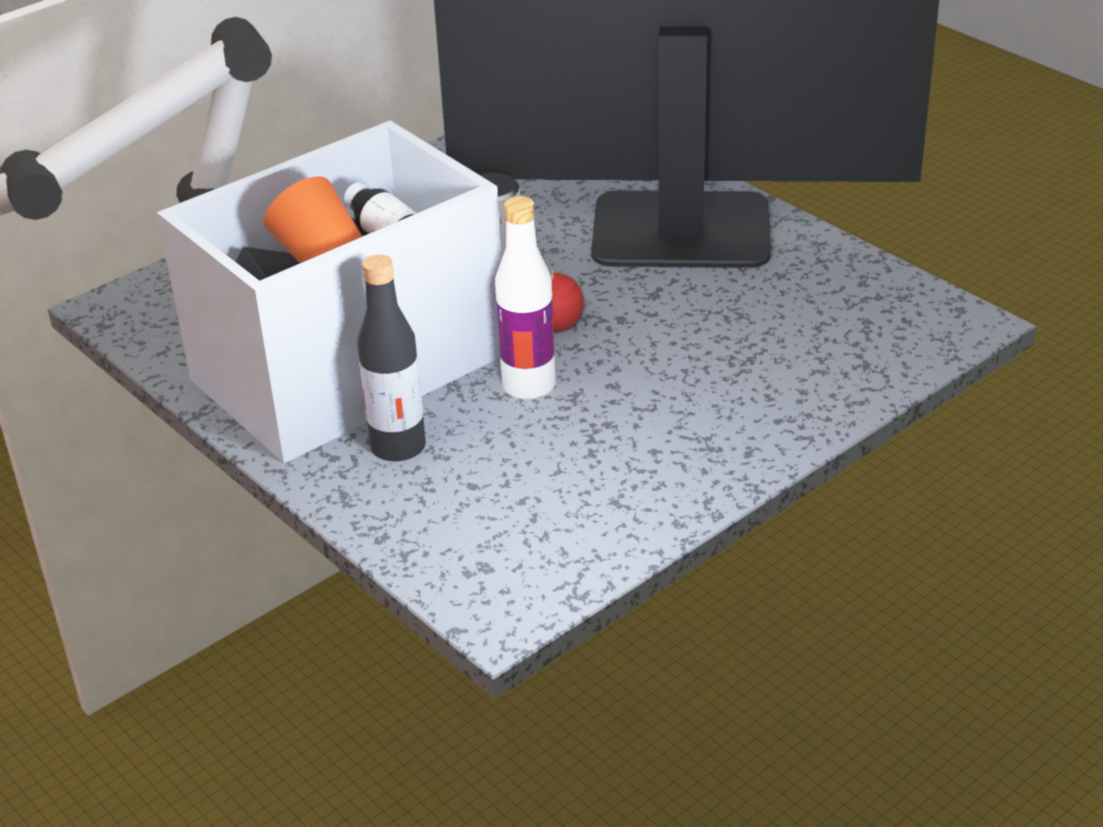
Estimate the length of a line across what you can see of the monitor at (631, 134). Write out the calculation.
True span ~ 57.7 cm
Edges: (445, 134), (925, 134)
Apparent span = 925 - 445 = 480 px
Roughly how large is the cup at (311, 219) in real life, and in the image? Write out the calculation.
True span ~ 7.8 cm
Edges: (278, 239), (341, 202)
Apparent span = sqrt((341 - 278)**2 + (239 - 202)**2) = 73 px
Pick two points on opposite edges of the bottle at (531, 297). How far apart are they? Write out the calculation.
True span ~ 6.0 cm
Edges: (496, 299), (552, 296)
Apparent span = sqrt((552 - 496)**2 + (299 - 296)**2) = 56 px
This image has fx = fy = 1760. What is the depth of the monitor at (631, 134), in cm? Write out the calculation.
Depth = focal length * true span / apparent span = 1760 * 57.7 / 480 = 211.6 cm
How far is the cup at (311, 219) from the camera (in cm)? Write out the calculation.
Depth = focal length * true span / apparent span = 1760 * 7.8 / 73 = 188.1 cm
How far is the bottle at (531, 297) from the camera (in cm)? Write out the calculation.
Depth = focal length * true span / apparent span = 1760 * 6.0 / 56 = 188.6 cm
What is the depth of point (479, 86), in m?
2.108
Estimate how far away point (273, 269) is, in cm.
190.0
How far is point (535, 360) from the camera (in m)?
1.919
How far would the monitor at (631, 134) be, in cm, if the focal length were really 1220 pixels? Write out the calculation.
Depth = focal length * true span / apparent span = 1220 * 57.7 / 480 = 146.7 cm
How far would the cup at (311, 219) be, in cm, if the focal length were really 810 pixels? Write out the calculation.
Depth = focal length * true span / apparent span = 810 * 7.8 / 73 = 86.5 cm
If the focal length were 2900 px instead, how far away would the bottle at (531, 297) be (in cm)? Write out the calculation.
Depth = focal length * true span / apparent span = 2900 * 6.0 / 56 = 310.7 cm
